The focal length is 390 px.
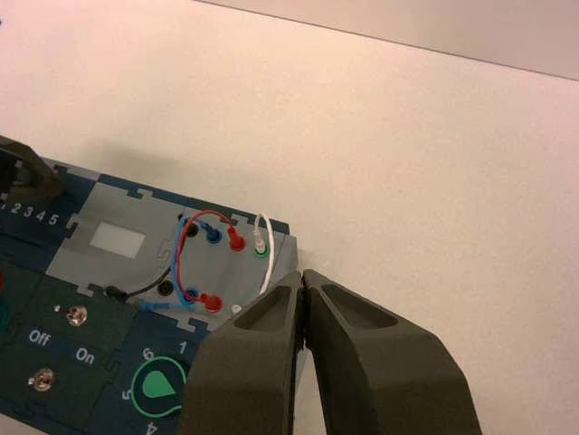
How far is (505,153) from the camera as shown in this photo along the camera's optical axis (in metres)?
0.465

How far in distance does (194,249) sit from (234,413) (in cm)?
28.5

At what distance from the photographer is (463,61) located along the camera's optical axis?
528 millimetres

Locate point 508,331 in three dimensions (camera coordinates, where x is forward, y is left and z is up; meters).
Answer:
(0.383, -0.217, -0.112)

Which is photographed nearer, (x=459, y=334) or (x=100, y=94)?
(x=459, y=334)

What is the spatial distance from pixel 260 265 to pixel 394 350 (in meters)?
0.261

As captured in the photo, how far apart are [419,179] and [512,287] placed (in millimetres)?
151

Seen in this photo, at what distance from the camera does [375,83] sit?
520 millimetres

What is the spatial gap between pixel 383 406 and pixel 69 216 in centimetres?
37.4

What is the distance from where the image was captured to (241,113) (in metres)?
0.512

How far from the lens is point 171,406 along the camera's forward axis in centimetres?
27.4

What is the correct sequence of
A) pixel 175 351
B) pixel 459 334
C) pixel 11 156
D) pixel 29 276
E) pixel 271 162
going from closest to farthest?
pixel 11 156, pixel 175 351, pixel 29 276, pixel 459 334, pixel 271 162

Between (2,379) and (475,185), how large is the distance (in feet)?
1.644

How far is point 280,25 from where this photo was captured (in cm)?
57.6

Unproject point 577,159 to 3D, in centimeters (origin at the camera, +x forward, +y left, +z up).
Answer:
(45.7, -34.0, 6.9)

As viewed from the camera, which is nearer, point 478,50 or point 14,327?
point 14,327

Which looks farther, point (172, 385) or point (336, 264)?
point (336, 264)

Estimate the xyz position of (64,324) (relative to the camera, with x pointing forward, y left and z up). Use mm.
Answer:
(321, 191, -91)

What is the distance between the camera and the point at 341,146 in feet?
1.580

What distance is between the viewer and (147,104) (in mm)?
527

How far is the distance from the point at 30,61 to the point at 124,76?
164mm

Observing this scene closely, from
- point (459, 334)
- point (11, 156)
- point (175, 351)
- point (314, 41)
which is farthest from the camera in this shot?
point (314, 41)

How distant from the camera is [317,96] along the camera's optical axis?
0.516m
